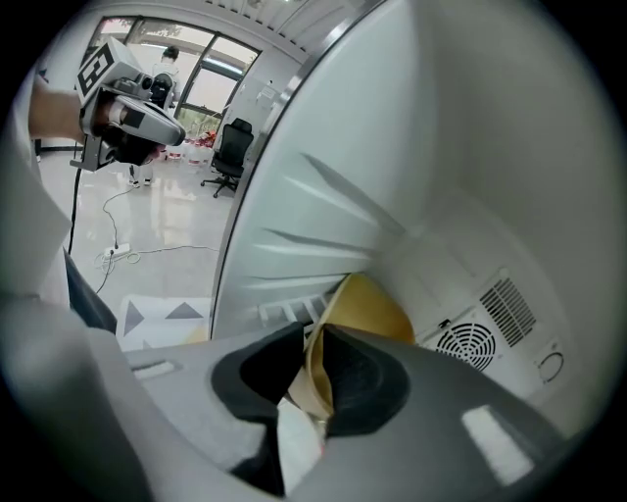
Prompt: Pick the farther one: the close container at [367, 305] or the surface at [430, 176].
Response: The close container at [367, 305]

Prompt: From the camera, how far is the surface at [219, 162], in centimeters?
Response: 175.7 centimeters

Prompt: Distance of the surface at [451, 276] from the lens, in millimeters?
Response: 147 millimeters

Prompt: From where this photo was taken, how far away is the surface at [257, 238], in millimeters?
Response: 77 millimeters

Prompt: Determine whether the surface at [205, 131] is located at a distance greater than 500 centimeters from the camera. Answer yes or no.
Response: No

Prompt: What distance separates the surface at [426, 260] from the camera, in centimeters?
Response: 16.9 centimeters

